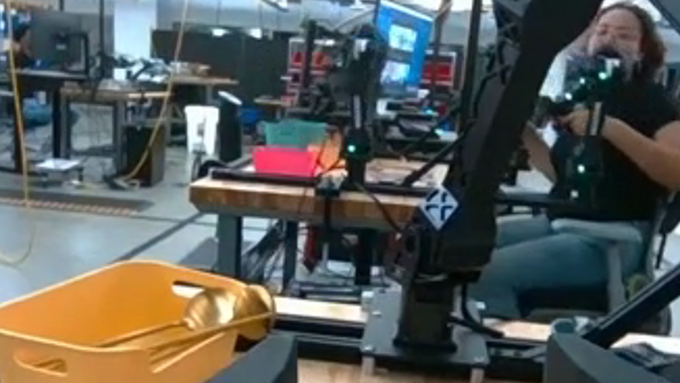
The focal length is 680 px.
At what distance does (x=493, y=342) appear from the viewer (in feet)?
2.289

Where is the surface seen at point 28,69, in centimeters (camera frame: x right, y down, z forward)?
(-232.1, -89.6, 520.1)

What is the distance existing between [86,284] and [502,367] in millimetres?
408

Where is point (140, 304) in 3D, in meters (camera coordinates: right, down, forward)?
(-0.197, 0.113, 0.668)

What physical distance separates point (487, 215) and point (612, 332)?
0.170 m

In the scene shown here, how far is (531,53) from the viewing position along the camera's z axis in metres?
0.541

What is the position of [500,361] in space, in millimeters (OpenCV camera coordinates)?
(160, 170, 656)

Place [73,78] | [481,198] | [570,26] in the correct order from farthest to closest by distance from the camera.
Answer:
[73,78] → [481,198] → [570,26]

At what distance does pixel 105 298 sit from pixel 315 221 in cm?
107.3

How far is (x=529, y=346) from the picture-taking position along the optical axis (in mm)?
691

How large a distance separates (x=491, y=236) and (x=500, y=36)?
188 millimetres

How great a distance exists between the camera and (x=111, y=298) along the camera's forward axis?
651 mm

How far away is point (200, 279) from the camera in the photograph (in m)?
0.667

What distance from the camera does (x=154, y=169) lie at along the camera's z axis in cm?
558.7

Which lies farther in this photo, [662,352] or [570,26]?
[662,352]

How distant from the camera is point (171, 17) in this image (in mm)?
5389

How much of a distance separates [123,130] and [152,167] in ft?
1.200

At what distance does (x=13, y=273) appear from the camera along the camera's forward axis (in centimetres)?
347.2

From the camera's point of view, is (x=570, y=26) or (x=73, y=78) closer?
(x=570, y=26)

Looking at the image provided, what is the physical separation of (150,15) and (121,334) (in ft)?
16.842

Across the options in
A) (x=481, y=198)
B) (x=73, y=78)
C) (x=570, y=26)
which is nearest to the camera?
(x=570, y=26)

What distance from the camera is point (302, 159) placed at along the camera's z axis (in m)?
1.910
